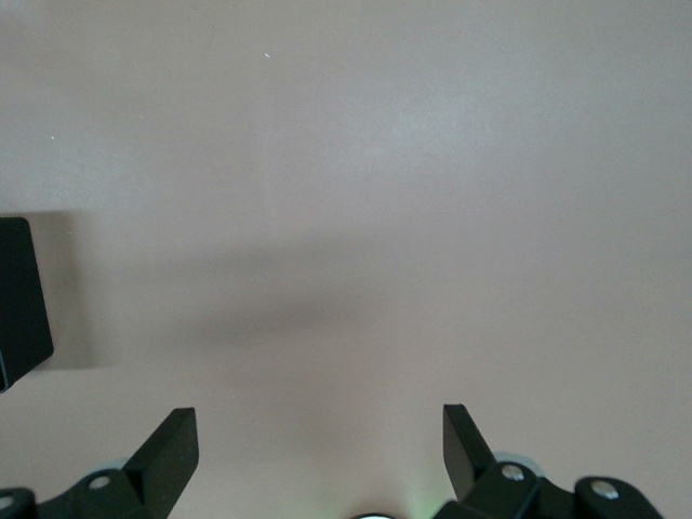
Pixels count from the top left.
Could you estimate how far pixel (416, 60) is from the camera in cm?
About 56.1 centimeters

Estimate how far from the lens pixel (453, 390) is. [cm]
About 65.7 centimeters

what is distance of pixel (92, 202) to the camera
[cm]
About 61.9 centimeters

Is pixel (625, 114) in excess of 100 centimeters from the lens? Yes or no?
No

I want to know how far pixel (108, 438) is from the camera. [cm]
About 70.1 centimeters

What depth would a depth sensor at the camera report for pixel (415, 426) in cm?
About 67.3 centimeters

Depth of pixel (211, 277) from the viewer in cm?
About 63.5 centimeters

